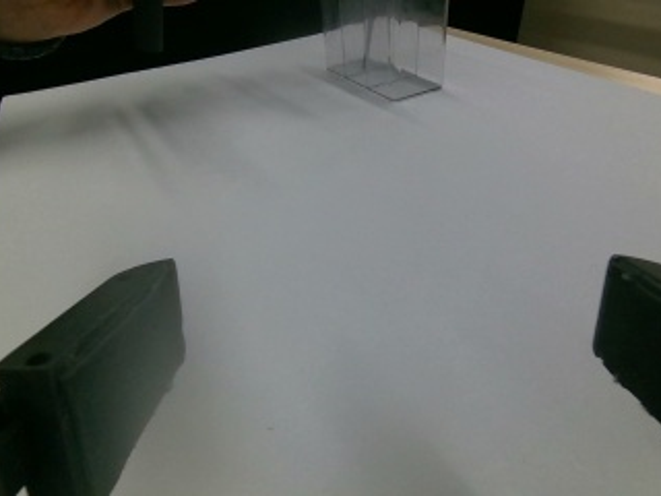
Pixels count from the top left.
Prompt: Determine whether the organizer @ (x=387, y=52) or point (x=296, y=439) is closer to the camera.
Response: Point (x=296, y=439).

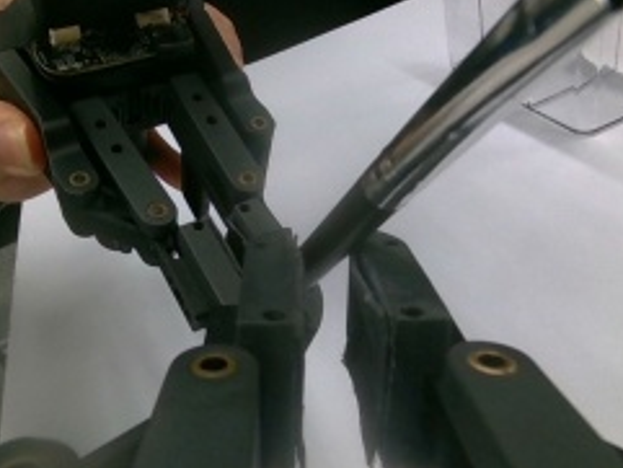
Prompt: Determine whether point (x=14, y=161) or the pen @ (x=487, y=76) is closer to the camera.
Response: The pen @ (x=487, y=76).

